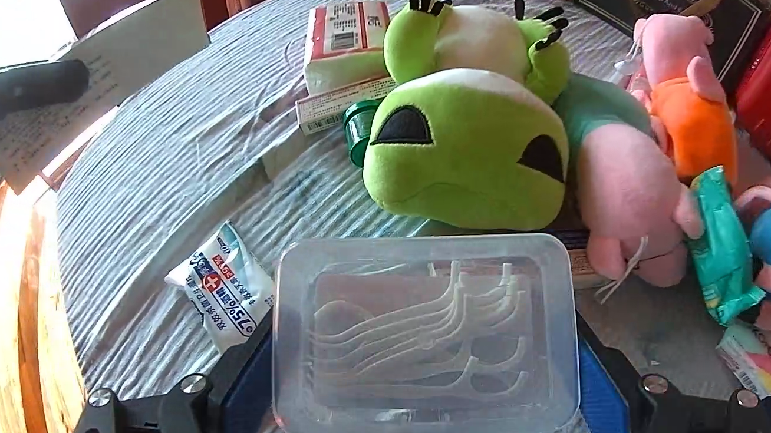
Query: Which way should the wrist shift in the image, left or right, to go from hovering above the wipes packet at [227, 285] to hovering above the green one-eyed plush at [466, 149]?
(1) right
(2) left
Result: 1
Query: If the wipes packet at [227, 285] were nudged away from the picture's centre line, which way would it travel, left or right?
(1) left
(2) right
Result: 1
